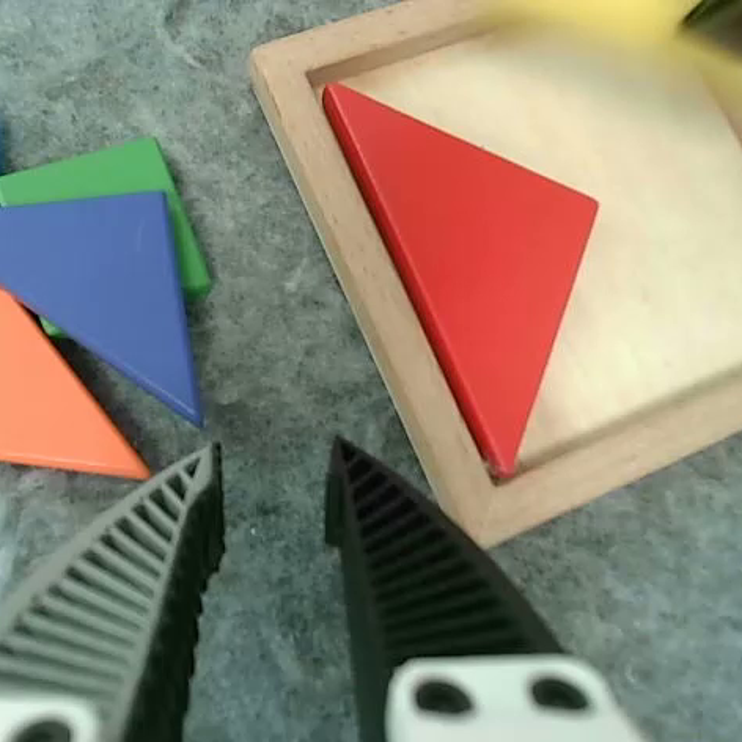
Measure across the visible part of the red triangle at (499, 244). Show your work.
Real size ≈ 4.6 cm
Opposite edges: (405, 287), (596, 201)
Apparent size = √((596 − 405)² + (287 − 201)²) = 209 px
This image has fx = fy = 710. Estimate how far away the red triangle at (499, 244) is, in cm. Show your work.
Distance from the camera = focal length × real size ÷ apparent size = 710 × 4.6 ÷ 209 = 15.6 cm
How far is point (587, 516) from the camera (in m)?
0.14
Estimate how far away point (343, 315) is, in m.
0.15
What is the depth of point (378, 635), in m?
0.08
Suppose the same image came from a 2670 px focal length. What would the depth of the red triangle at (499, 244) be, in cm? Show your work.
Distance from the camera = focal length × real size ÷ apparent size = 2670 × 4.6 ÷ 209 = 58.8 cm
